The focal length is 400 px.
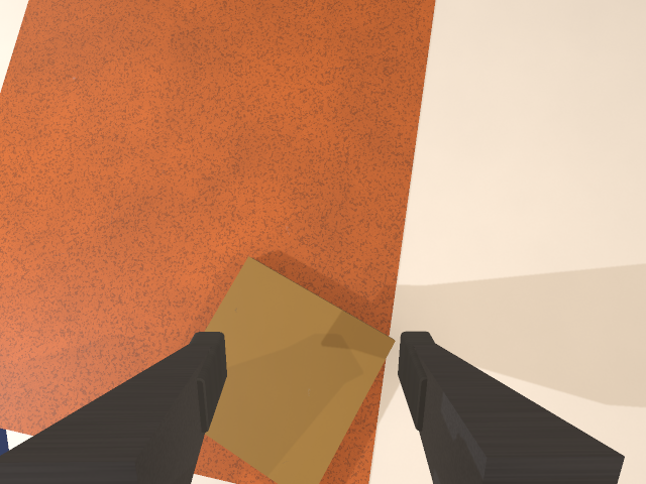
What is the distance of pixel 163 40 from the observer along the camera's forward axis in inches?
8.73

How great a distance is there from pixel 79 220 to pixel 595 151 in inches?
10.14

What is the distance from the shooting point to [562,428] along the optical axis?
0.293 ft

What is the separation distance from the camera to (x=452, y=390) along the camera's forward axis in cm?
10.6

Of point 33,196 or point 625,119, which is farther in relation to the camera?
point 33,196

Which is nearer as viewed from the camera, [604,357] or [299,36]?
[604,357]

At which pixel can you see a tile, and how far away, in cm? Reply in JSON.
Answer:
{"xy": [290, 374], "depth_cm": 17.5}

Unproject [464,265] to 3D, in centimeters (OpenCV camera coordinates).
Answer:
(6.5, 1.1, 18.4)

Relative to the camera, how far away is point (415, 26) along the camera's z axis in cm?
20.7

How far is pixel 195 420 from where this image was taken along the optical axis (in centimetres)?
11.7

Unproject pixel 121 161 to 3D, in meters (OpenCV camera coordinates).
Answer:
(-0.107, -0.043, 0.212)

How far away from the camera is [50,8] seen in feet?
0.77

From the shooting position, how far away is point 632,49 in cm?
19.3

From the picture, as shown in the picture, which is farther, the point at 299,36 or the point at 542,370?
the point at 299,36

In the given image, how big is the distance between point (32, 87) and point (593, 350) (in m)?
0.32

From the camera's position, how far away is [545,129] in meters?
0.19

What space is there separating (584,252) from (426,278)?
0.07 meters

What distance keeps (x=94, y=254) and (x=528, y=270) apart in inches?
8.34
